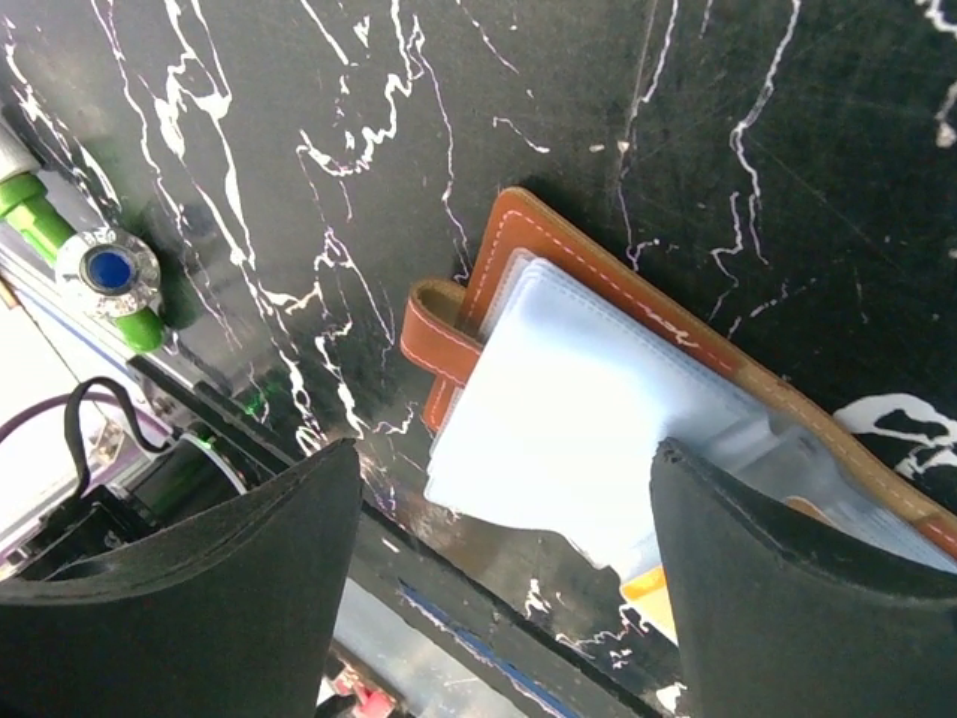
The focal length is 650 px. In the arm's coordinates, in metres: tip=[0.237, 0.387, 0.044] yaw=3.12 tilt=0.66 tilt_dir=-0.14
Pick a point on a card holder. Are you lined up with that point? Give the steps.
Card holder: pixel (580, 388)
Spot straight below the gripper: (533, 417)
Offset right in the picture ≈ 0.010 m
Offset up in the picture ≈ 0.014 m
Picture right, in the arm's axes = (cos(yaw), sin(yaw)) = (cos(3.12), sin(3.12)) = (-1.000, 0.022)
Picture up, in the arm's axes = (-sin(yaw), cos(yaw)) = (-0.022, -1.000)
Move = offset right * picture right + offset up * picture up = 0.010 * (-1.000, 0.022) + 0.014 * (-0.022, -1.000) = (-0.010, -0.014) m
Goal = tip + move = (0.237, 0.387) + (-0.010, -0.014) = (0.227, 0.373) m
Length of the move = sqrt((-0.010)^2 + (-0.014)^2) = 0.017 m
Lined up (within 0.02 m)? 0.017 < 0.02, so yes
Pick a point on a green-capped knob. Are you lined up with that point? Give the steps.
Green-capped knob: pixel (103, 269)
Spot straight below the gripper: (533, 417)
Offset right in the picture ≈ -0.211 m
Offset up in the picture ≈ -0.046 m (measured in the arm's xy plane; from this camera angle, the point appears above the landing spot)
Picture right, in the arm's axes = (cos(yaw), sin(yaw)) = (cos(3.12), sin(3.12)) = (-1.000, 0.022)
Picture up, in the arm's axes = (-sin(yaw), cos(yaw)) = (-0.022, -1.000)
Move = offset right * picture right + offset up * picture up = -0.211 * (-1.000, 0.022) + (-0.046) * (-0.022, -1.000) = (0.212, 0.041) m
Goal = tip + move = (0.237, 0.387) + (0.212, 0.041) = (0.449, 0.428) m
Length of the move = sqrt(0.212^2 + 0.041^2) = 0.216 m
Lined up (within 0.02 m)? 0.216 >= 0.02, so no
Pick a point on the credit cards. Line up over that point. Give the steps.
Credit cards: pixel (645, 588)
Spot straight below the gripper: (533, 417)
Offset right in the picture ≈ 0.037 m
Offset up in the picture ≈ -0.052 m
Picture right, in the arm's axes = (cos(yaw), sin(yaw)) = (cos(3.12), sin(3.12)) = (-1.000, 0.022)
Picture up, in the arm's axes = (-sin(yaw), cos(yaw)) = (-0.022, -1.000)
Move = offset right * picture right + offset up * picture up = 0.037 * (-1.000, 0.022) + (-0.052) * (-0.022, -1.000) = (-0.036, 0.053) m
Goal = tip + move = (0.237, 0.387) + (-0.036, 0.053) = (0.201, 0.440) m
Length of the move = sqrt((-0.036)^2 + 0.053^2) = 0.064 m
Already lined up (within 0.02 m)? 0.064 >= 0.02, so no
